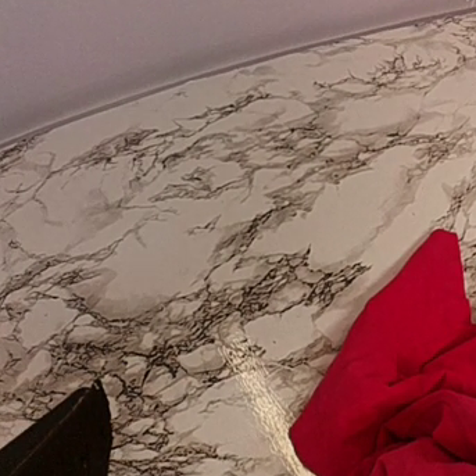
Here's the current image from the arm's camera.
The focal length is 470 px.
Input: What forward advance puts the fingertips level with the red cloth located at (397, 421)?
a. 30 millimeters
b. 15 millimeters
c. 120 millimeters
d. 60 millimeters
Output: c.
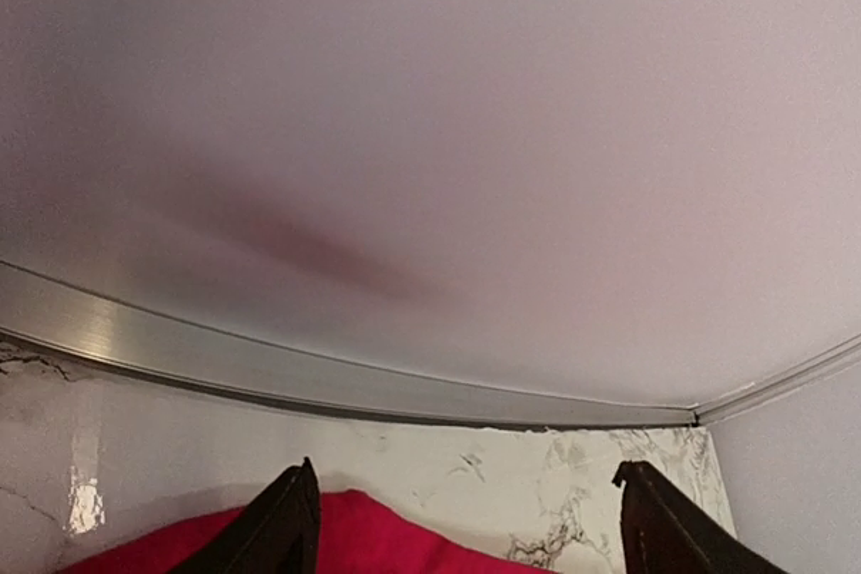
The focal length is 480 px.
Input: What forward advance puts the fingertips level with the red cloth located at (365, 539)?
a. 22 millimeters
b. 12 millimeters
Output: a.
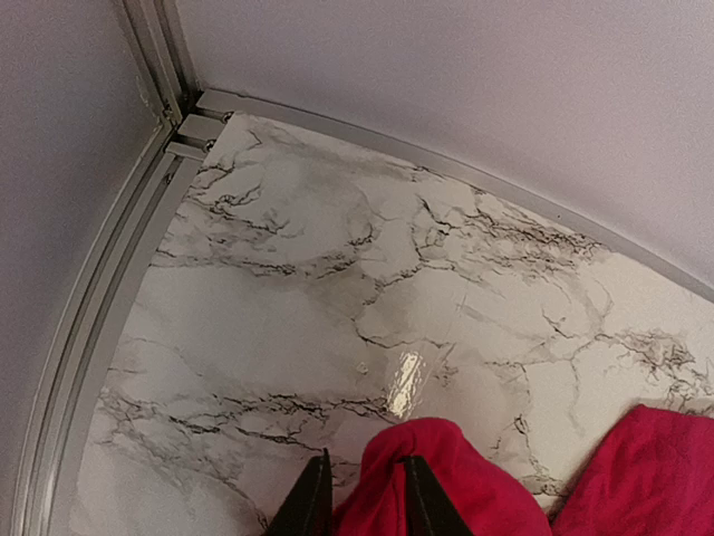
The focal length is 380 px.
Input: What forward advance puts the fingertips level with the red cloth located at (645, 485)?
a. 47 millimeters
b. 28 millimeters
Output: a.
